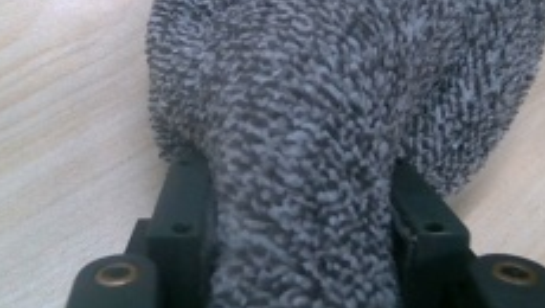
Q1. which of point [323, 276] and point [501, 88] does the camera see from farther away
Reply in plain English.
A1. The farther one is point [501, 88].

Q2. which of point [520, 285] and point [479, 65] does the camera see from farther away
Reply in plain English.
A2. The farther one is point [479, 65].

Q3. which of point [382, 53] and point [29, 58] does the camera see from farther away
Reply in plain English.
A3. The farther one is point [29, 58].

